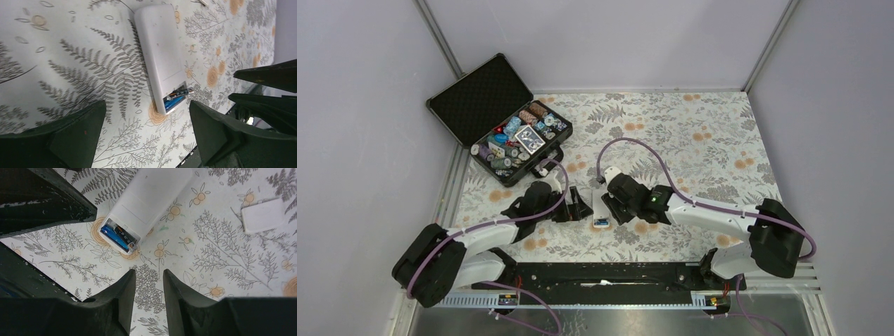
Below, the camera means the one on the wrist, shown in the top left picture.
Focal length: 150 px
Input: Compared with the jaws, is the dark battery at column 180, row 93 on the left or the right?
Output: right
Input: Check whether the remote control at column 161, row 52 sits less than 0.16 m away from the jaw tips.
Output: yes
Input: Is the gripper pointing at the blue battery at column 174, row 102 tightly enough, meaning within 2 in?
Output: no
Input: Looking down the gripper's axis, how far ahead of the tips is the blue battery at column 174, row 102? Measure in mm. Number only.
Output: 34
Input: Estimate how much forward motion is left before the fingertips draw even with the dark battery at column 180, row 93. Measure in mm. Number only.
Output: 41
